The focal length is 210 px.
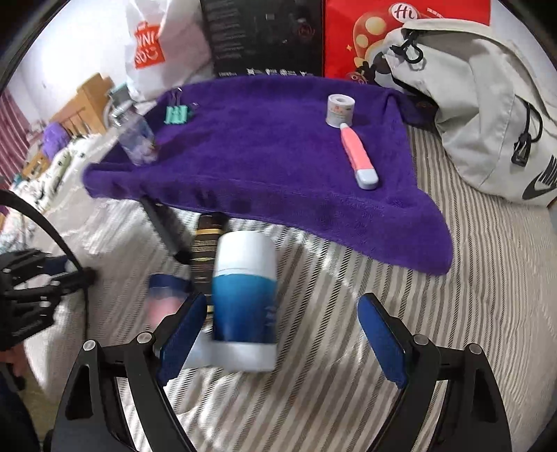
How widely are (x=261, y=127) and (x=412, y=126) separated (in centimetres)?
19.5

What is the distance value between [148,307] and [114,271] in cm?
7.1

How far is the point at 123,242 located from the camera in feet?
0.534

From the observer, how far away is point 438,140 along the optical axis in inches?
8.00

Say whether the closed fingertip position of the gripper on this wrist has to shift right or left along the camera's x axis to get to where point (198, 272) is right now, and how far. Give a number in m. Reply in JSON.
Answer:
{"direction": "left", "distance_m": 0.057}

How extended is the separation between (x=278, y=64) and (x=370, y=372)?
0.407 metres

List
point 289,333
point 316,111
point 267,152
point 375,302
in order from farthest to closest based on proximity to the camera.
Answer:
point 316,111
point 267,152
point 289,333
point 375,302

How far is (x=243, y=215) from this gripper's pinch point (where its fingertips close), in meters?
0.066

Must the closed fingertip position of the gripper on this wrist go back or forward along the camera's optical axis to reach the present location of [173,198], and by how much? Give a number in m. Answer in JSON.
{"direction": "forward", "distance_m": 0.028}

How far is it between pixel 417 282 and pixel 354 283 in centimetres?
4.8

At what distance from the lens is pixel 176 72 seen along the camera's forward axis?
0.913 feet

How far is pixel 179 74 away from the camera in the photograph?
28.6 centimetres

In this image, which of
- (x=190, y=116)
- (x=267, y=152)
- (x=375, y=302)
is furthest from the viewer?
(x=190, y=116)

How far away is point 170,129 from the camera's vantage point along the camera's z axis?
0.242 m

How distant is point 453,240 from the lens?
5.44 inches

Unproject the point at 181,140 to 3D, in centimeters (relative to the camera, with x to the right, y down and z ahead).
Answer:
(-12.3, -11.7, 22.1)

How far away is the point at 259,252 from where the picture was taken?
113 millimetres

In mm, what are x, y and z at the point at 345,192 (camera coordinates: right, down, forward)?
(49, -35, 161)

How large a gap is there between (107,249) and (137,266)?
5.6 centimetres

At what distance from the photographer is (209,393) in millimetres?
101

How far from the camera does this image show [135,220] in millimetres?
174

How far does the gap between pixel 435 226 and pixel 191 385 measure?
0.187 meters

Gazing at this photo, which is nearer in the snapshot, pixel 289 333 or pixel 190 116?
pixel 289 333

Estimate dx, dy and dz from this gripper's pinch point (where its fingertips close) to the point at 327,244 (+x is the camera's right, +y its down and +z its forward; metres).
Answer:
(0.029, -0.031, 0.016)

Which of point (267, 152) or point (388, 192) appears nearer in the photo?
point (388, 192)

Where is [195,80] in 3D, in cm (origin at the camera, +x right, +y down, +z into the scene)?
(-17.3, -30.7, 31.2)

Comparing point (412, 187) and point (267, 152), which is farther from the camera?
point (267, 152)
